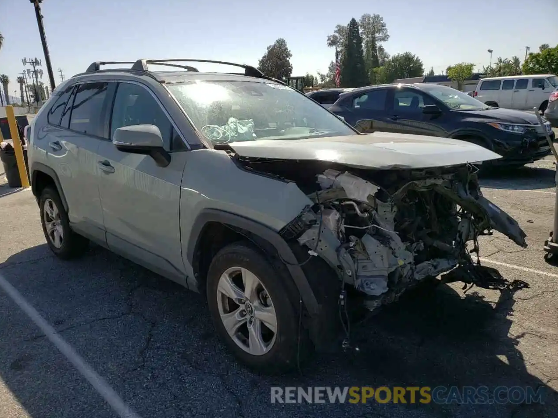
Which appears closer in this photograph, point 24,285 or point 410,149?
point 410,149

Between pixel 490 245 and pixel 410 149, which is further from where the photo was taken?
pixel 490 245

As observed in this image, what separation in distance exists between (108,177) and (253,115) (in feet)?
4.25

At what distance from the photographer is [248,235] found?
2.64 m

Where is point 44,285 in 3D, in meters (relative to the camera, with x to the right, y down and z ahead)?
(-2.26, 0.73, 4.29)

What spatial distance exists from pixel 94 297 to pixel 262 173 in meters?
2.29

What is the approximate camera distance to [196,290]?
3101mm

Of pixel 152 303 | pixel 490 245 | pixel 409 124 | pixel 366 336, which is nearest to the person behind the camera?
pixel 366 336

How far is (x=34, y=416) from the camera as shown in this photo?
251 cm

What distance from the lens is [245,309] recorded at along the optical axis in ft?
9.08

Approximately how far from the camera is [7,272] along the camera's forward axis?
4.65 m

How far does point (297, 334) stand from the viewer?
250 centimetres

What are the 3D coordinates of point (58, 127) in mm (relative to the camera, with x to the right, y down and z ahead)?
(-2250, -834, 4533)

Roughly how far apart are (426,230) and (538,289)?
1.57 m

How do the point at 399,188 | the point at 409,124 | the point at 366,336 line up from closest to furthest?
the point at 399,188 < the point at 366,336 < the point at 409,124

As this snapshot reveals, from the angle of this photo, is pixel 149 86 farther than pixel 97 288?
No

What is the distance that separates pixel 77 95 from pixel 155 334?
2.59 m

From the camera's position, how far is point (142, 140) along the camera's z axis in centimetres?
289

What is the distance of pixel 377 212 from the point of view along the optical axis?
2.62m

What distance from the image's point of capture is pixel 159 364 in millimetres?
2956

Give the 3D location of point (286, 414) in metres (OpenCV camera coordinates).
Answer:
(0.04, 1.14, 2.47)

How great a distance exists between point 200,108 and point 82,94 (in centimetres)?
174

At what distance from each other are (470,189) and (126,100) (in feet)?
9.33
